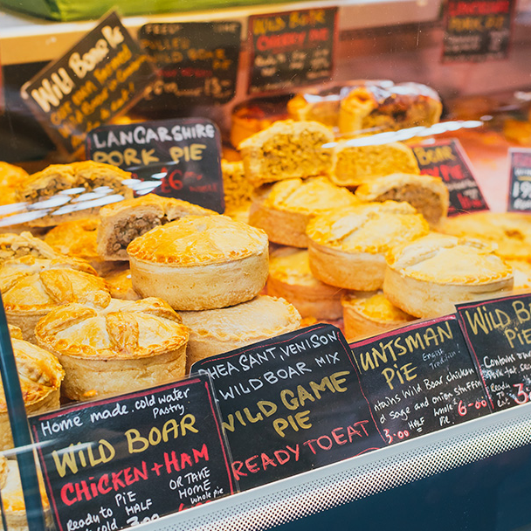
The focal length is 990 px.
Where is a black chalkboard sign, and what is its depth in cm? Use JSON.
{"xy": [130, 458], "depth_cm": 73.8}
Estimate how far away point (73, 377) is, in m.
0.814
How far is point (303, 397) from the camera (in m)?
0.812
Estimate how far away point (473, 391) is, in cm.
88.6
